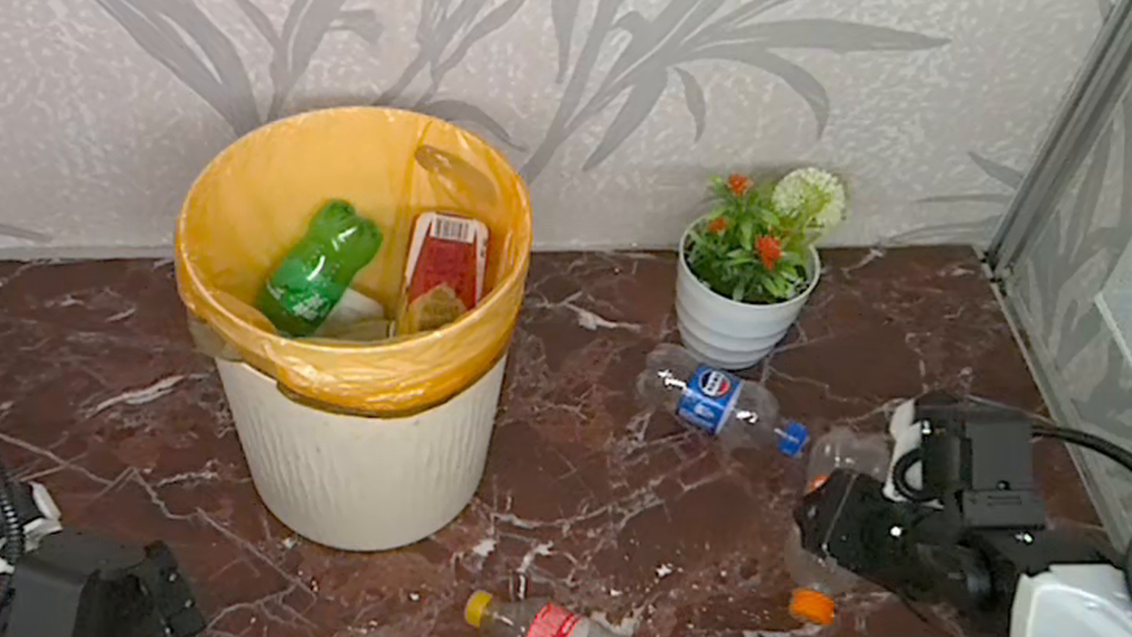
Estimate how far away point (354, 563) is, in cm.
100.1
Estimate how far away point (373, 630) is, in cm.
96.1
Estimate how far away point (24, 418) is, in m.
1.110
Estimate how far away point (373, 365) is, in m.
0.777
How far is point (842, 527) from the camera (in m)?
0.816
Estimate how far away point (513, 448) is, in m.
1.076
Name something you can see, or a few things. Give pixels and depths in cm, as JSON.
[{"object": "white ribbed trash bin", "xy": [333, 479], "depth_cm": 90.4}, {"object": "potted artificial plant", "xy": [749, 268], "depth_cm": 103.6}]
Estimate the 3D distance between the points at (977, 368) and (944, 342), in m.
0.042
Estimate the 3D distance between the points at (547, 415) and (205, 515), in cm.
33.7
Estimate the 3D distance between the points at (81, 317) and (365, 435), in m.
0.472
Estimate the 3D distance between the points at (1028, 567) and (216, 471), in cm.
67.8
